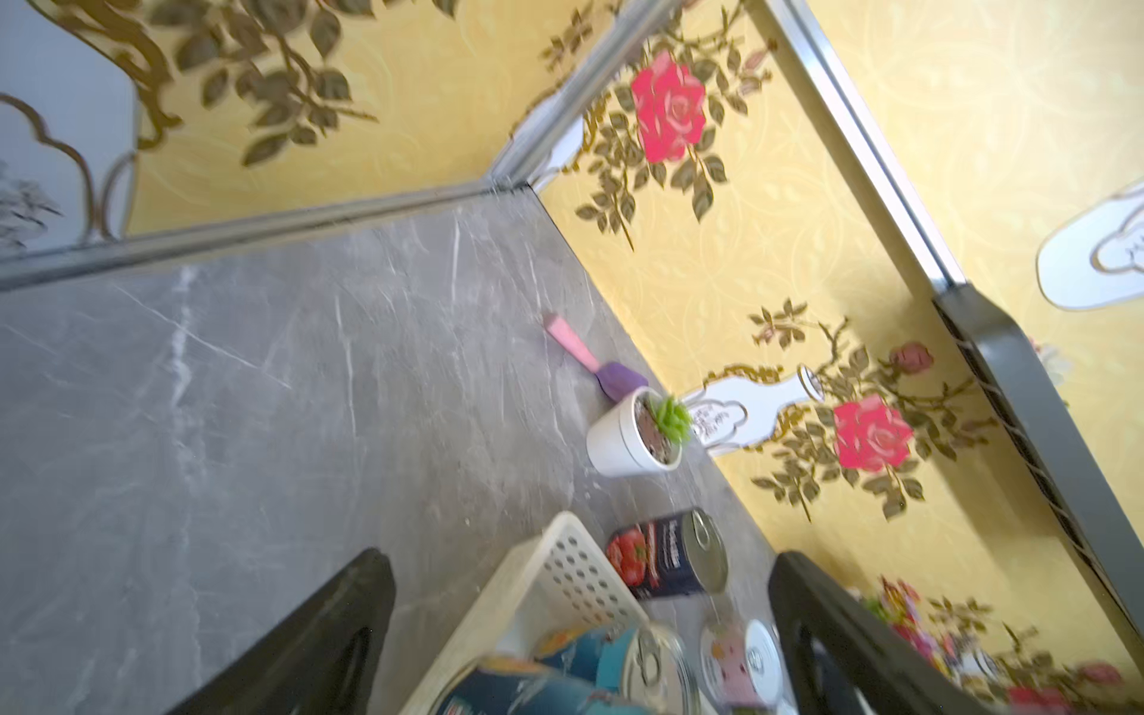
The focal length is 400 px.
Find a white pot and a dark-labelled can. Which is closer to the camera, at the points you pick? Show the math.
White pot: at (617, 453), depth ≈ 46.0 cm
Dark-labelled can: at (621, 656), depth ≈ 27.3 cm
Compare the depths: 27.3 < 46.0
Closer: dark-labelled can
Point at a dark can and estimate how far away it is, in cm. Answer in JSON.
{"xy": [665, 555], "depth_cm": 39.3}
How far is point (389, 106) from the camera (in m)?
0.38
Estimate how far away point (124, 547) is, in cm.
21.4
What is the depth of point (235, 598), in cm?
23.5
